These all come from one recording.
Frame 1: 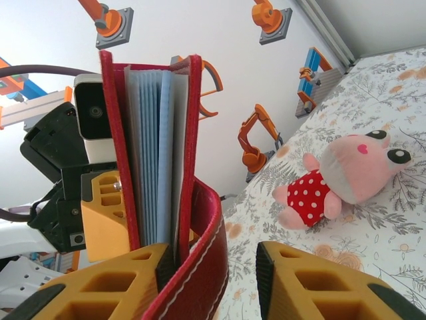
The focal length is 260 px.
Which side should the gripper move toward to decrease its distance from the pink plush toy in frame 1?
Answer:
right
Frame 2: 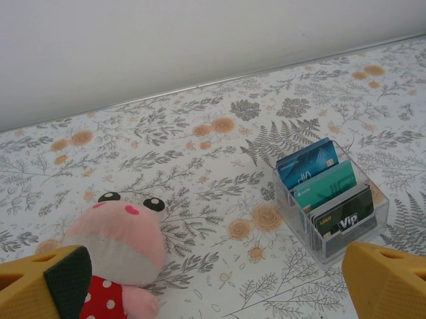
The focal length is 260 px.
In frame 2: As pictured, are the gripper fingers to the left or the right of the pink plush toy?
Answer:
right
